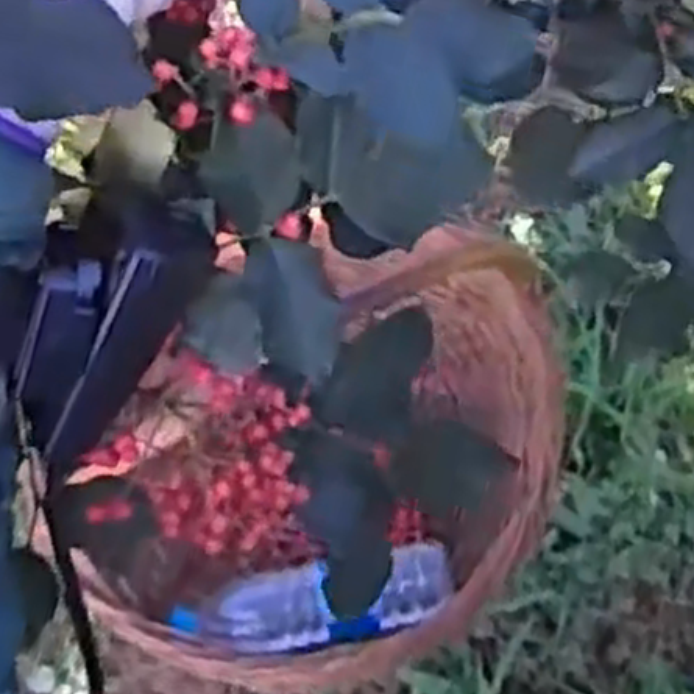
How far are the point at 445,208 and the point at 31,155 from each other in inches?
5.25

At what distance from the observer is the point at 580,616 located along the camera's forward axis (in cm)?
153.5

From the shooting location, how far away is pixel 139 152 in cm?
31.7

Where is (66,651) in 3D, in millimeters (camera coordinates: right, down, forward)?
(-344, 371, 1506)

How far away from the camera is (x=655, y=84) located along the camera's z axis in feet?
1.194

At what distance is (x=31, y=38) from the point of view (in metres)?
0.201

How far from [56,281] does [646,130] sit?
18.7cm

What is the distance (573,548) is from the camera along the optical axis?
1.561m

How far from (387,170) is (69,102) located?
15.2 centimetres

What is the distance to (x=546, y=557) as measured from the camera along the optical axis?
156.1cm

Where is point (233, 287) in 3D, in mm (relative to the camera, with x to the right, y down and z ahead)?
(-33, -17, 341)

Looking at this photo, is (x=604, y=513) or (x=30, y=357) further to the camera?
(x=604, y=513)

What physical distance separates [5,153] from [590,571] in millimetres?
1381

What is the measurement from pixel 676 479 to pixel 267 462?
1.312 m

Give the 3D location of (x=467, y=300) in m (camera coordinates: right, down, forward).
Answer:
(0.109, -0.043, 1.066)

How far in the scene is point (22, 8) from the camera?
19.9cm

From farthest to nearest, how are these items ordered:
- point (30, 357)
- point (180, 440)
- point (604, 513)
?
point (604, 513) > point (180, 440) > point (30, 357)

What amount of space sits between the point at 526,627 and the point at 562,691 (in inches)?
3.40

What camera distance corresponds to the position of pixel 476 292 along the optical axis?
106.2cm

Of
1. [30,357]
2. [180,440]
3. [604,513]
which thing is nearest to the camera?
[30,357]

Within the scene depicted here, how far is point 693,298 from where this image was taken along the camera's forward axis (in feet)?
1.664

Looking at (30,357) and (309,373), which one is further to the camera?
(309,373)

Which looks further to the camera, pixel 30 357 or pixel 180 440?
pixel 180 440
